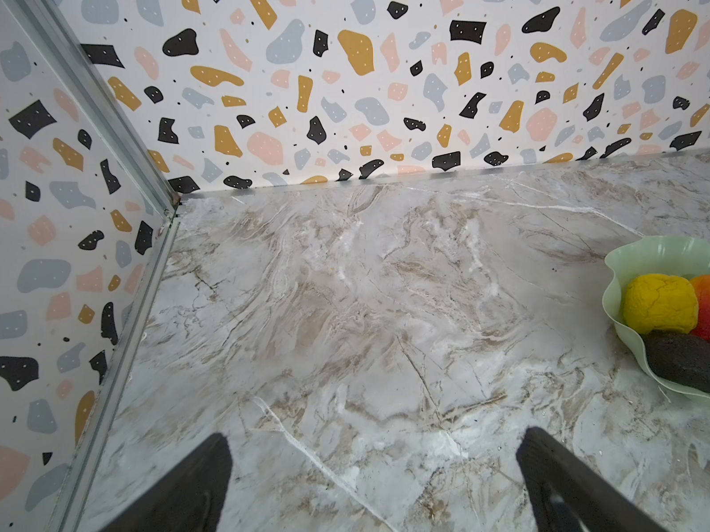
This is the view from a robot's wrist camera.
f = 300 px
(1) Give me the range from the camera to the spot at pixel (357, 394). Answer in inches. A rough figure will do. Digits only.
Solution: 13
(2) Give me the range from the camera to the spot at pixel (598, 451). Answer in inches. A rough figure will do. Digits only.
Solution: 11
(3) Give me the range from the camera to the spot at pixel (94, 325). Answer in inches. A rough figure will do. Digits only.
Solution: 16
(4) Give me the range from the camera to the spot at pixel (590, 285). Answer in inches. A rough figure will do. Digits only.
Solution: 16
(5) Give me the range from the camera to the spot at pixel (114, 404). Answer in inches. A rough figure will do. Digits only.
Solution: 14
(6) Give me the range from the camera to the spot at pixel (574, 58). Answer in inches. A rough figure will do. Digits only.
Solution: 18
